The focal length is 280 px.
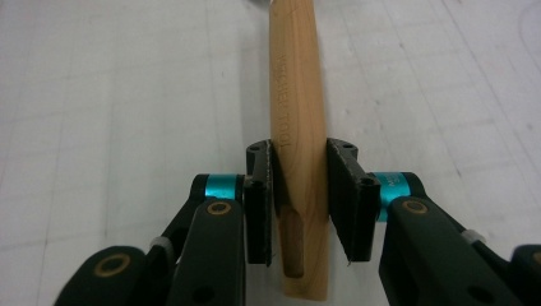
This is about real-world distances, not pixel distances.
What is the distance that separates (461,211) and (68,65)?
191 mm

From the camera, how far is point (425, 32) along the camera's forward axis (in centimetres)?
13.7

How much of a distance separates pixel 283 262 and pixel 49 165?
110mm

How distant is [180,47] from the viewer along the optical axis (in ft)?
0.460

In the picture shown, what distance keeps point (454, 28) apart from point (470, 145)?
0.211 feet

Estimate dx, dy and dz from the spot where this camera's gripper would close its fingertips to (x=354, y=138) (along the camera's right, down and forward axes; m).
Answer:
(0.027, -0.015, 0.006)

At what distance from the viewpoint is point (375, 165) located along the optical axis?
0.113 metres

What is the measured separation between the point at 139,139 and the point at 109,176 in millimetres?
20

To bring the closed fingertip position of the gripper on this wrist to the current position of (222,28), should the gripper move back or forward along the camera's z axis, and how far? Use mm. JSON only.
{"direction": "forward", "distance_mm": 31}

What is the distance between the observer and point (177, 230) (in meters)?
0.069

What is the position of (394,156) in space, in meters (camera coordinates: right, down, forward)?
(0.052, 0.001, 0.114)

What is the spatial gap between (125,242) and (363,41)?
139mm

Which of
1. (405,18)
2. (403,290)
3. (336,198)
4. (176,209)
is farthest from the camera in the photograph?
(405,18)

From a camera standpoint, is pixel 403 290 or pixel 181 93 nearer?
pixel 403 290

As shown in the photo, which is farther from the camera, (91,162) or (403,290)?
(91,162)

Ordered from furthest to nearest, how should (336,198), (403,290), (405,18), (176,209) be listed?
(405,18) > (176,209) > (336,198) > (403,290)

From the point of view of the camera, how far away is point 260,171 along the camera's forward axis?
0.077m

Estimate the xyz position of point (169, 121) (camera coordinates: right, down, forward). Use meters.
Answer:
(-0.045, -0.014, 0.124)

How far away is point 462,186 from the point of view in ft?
0.357

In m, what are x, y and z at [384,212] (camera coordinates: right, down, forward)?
(0.031, 0.016, 0.073)

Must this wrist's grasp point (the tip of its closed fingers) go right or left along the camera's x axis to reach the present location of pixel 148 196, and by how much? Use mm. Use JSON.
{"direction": "left", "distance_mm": 58}

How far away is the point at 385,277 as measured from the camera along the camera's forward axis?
2.73 inches

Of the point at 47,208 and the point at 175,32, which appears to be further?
the point at 175,32

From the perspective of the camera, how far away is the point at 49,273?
4.03 inches

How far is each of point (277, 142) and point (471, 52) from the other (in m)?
0.111

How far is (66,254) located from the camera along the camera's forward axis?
0.344 feet

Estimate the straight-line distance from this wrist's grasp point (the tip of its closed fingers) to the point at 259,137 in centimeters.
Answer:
2.2
